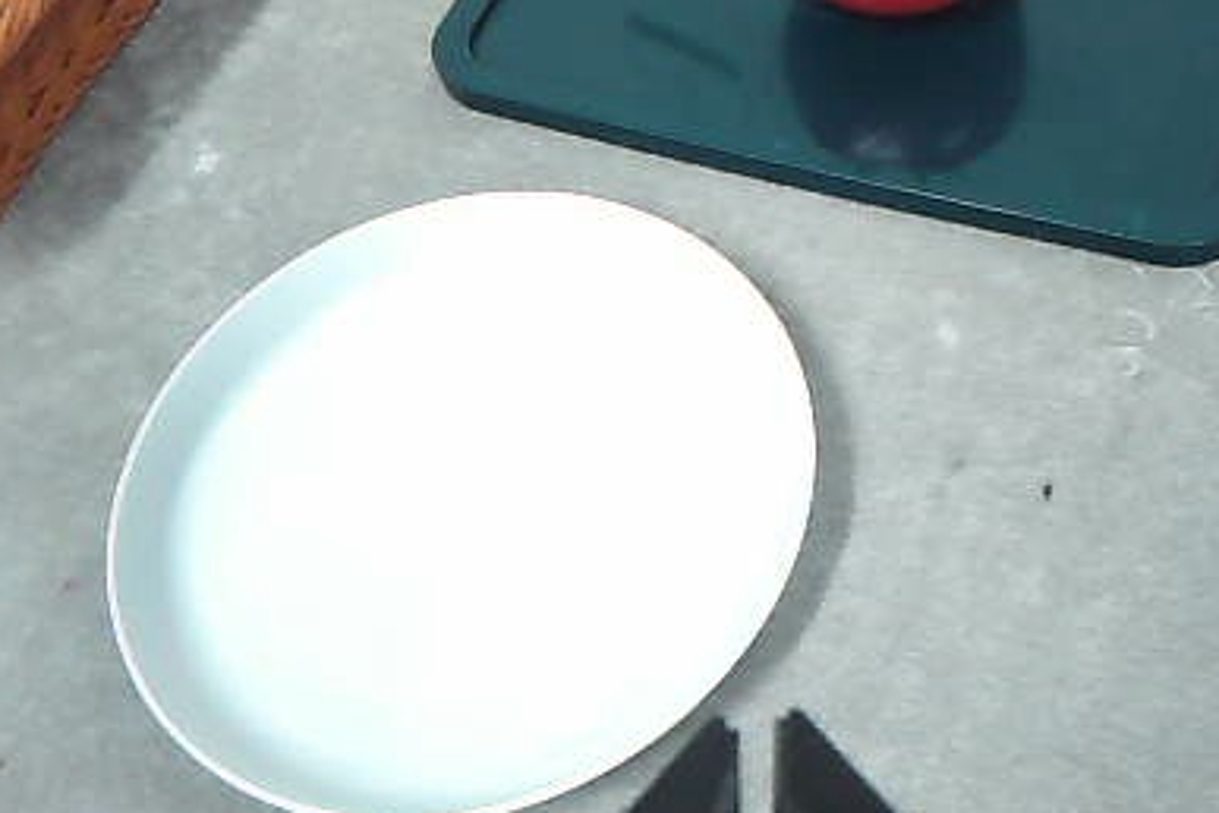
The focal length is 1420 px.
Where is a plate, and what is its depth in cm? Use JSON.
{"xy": [461, 512], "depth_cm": 37.9}
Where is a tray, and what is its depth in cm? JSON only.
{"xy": [1107, 102], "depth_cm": 42.1}
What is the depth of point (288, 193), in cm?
45.3
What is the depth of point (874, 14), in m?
0.437
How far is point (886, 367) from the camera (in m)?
0.390
